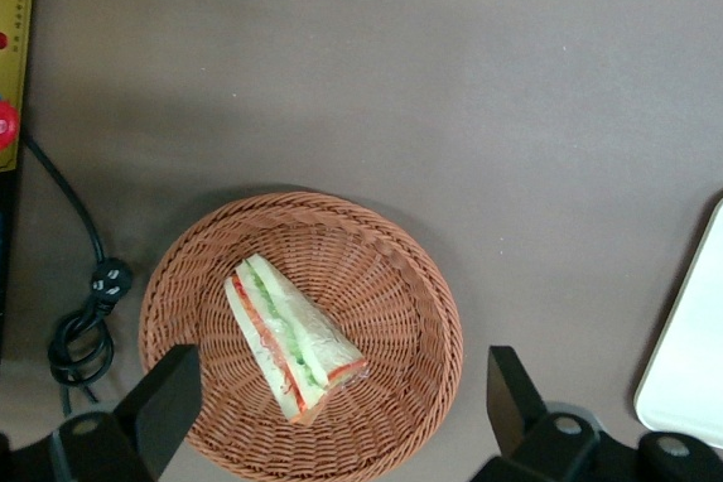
**Do you know how far the fingertips are from the sandwich at column 293, row 333? [cm]**
24.9 centimeters

**Side of the yellow control box at column 4, row 37 with respect to the end effector: left or right?**
left

**How far does the round reddish-brown basket at column 395, row 264 sit to either side of the jaws? [cm]**
right 2.4 centimeters

**What is the vertical displacement of the yellow control box at column 4, row 37 from the gripper axis in the tool frame? [cm]**
up 14.0 centimeters

**Report the distance the yellow control box at column 4, row 37 lies ahead of the fingertips along the gripper's heading. [cm]**
26.4 centimeters

